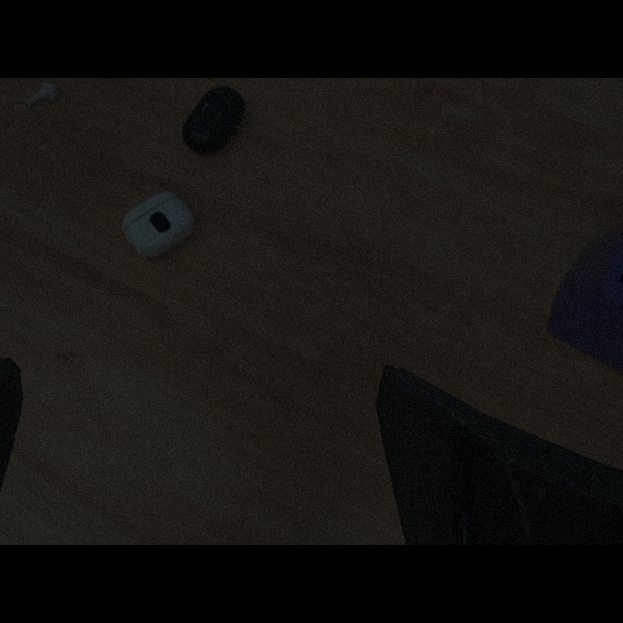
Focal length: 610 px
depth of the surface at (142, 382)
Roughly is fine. 43 cm
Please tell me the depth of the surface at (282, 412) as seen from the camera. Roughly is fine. 43 cm
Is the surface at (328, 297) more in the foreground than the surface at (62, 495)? no
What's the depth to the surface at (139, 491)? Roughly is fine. 40 cm
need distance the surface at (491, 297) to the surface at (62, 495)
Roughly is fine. 34 cm
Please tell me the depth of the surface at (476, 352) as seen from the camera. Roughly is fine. 45 cm
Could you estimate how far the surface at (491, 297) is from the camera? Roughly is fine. 47 cm
